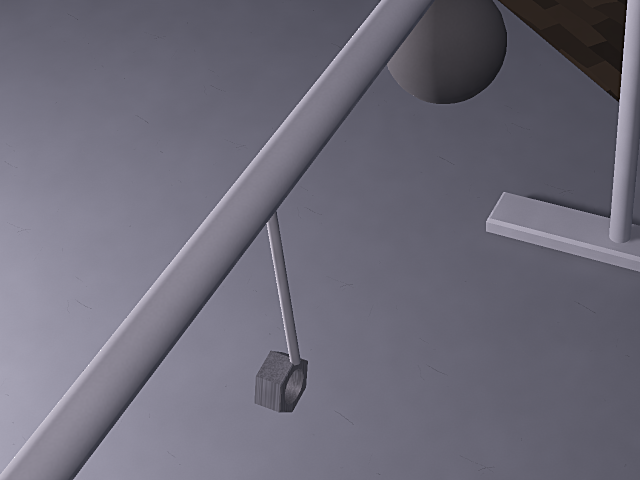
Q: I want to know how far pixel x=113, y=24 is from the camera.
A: Pixel x=113, y=24 has a depth from the camera of 101.8cm.
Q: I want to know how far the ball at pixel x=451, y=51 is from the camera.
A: The ball at pixel x=451, y=51 has a depth from the camera of 39.4cm.
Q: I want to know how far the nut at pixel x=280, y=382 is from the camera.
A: The nut at pixel x=280, y=382 has a depth from the camera of 36.7cm.
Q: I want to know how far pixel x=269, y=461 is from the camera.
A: Pixel x=269, y=461 has a depth from the camera of 69.1cm.
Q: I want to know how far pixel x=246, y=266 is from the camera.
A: Pixel x=246, y=266 has a depth from the camera of 80.2cm.
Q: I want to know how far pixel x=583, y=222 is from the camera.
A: Pixel x=583, y=222 has a depth from the camera of 78.4cm.
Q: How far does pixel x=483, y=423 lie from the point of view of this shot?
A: Seen from the camera, pixel x=483, y=423 lies at a depth of 69.5cm.
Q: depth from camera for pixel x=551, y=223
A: Pixel x=551, y=223 has a depth from the camera of 78.6cm.
